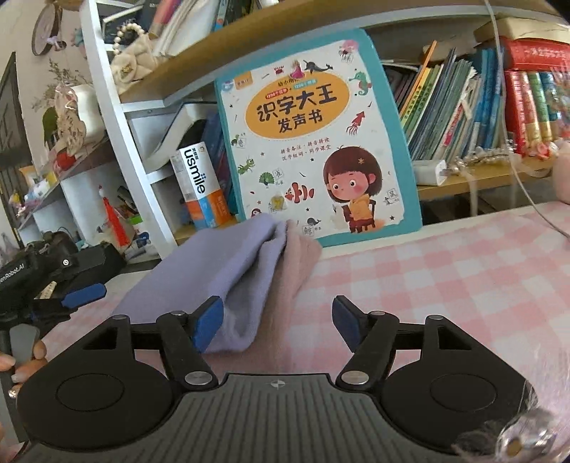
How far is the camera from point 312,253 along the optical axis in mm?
312

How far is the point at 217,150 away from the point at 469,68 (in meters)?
0.445

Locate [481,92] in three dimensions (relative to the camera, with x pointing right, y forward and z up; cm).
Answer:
(31.1, 26.6, 21.9)

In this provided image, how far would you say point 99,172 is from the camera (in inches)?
28.85

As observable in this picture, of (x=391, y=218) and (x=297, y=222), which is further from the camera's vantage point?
(x=297, y=222)

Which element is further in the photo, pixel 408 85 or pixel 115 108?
pixel 115 108

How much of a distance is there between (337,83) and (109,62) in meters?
0.421

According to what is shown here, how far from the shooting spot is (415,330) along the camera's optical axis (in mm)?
79

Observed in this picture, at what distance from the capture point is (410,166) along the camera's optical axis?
286 mm

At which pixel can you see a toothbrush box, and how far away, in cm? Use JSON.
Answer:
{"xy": [200, 185], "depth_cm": 41.9}

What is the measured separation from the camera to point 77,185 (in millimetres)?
654

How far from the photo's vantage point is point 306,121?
32.4 centimetres

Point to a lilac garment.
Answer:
(214, 271)

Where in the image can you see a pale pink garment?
[285, 285]

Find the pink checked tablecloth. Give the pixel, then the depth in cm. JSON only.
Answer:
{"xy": [445, 285], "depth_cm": 19.4}

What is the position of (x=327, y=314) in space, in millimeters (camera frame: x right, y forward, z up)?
(45, 224, -67)

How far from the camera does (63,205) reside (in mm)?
892

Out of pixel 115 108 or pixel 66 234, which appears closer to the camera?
pixel 115 108

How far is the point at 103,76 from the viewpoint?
338 mm

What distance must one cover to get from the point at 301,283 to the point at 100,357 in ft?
0.766

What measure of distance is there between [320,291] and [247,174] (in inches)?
7.82

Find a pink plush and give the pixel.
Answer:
[561,171]
